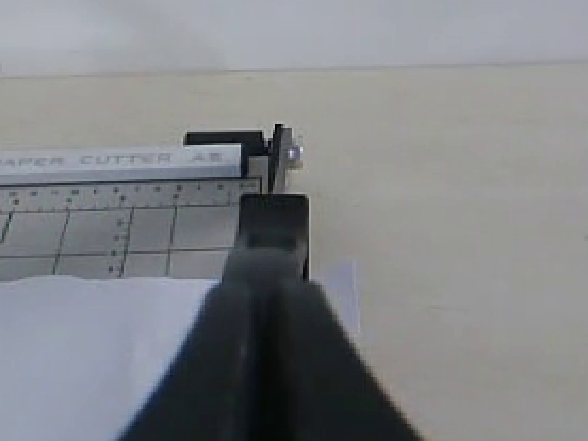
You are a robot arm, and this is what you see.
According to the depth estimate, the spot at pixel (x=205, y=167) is 50.5 cm from the camera.
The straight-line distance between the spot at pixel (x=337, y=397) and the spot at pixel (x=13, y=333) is 36.4 cm.
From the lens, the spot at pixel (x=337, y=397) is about 9.5 cm away.
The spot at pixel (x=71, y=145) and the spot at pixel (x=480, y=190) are 22.9 cm apart.
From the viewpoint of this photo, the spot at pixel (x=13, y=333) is 43.7 cm away.
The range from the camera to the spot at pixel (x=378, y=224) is 53.4 cm.
